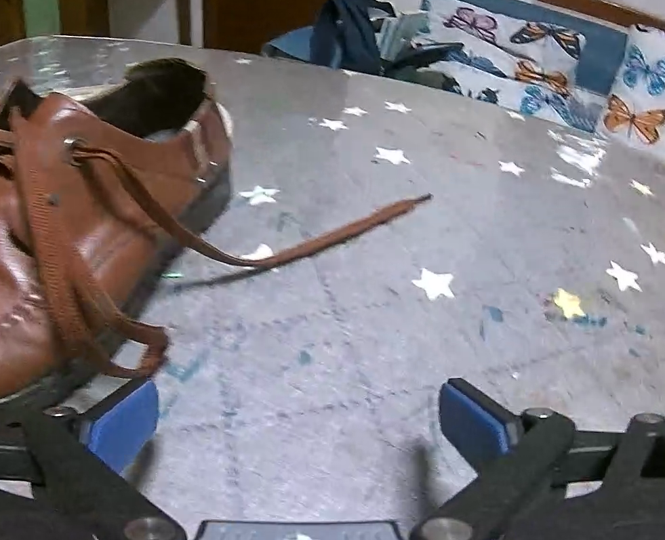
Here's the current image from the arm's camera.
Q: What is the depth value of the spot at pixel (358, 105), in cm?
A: About 46.5 cm
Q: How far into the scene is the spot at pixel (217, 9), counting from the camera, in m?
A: About 2.285 m
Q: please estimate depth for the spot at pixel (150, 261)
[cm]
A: About 20.6 cm
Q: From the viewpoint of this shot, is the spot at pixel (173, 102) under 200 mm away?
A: Nope
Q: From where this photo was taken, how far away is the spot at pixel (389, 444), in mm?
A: About 172 mm
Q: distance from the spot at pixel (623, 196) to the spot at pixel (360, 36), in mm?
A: About 997 mm
